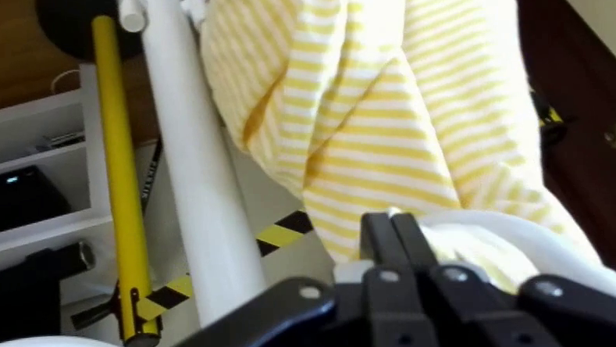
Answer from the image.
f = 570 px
camera to the surface at <324, 304> distance pls
[A] 0.07 m [B] 0.12 m [C] 0.20 m [D] 0.33 m
Answer:
B
camera to the surface at <48, 71> distance pls
[A] 3.36 m [B] 1.77 m [C] 0.93 m [D] 6.37 m
Answer:
B
camera to the surface at <575, 44> distance pls
[A] 1.07 m [B] 2.09 m [C] 4.08 m
Answer:
A
